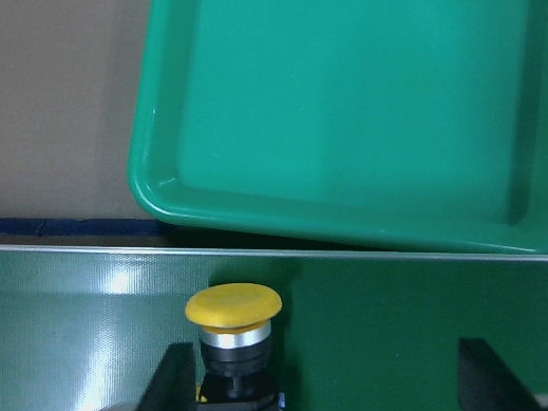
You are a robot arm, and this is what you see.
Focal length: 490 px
[INFO] the shallow green plastic tray at (371, 85) up/down offset (gripper frame): Up by 3.9 inches.
[INFO] gripper-frame offset to the yellow-capped push-button at (229, 306): Left by 1.4 inches, up by 0.1 inches, forward by 1.4 inches.
[INFO] the shallow green plastic tray at (371, 85) sideways distance from gripper: Right by 1.5 inches.
[INFO] the shallow green plastic tray at (371, 85) forward offset from the jaw tips along the tool axis: 5.7 inches.
